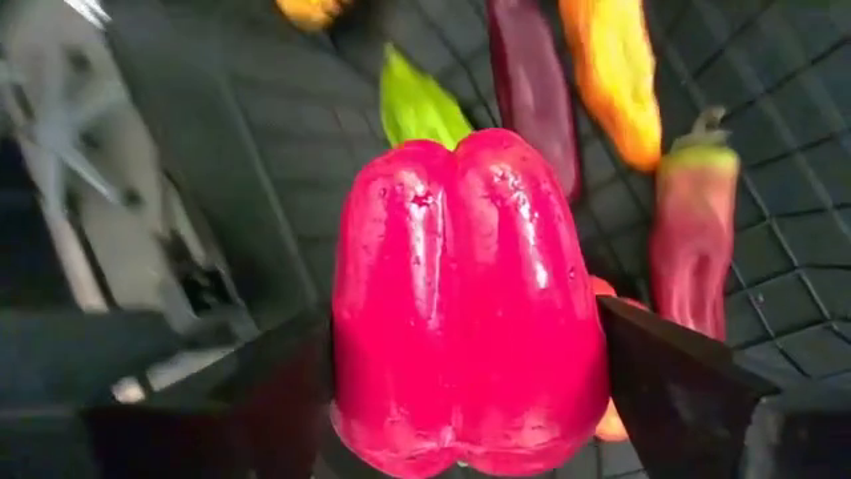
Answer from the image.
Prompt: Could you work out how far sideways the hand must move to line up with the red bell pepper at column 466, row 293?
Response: 0.4 cm to the left

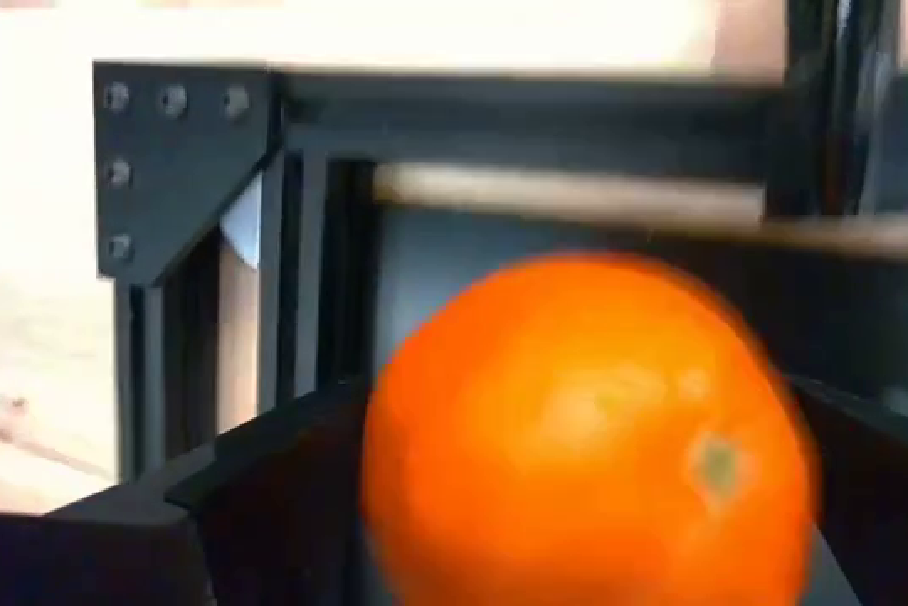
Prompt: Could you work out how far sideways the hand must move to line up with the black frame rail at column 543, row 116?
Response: 0.7 cm to the left

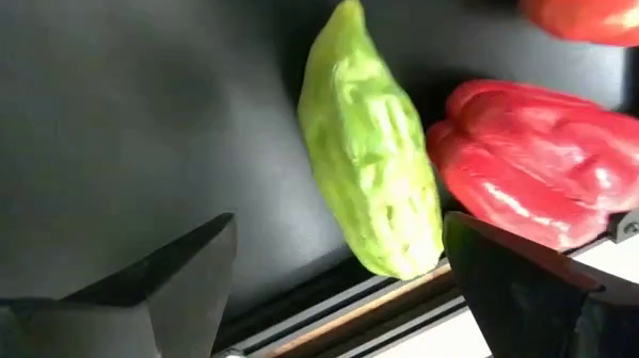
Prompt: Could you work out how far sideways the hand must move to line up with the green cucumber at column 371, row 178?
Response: 1.1 cm to the right

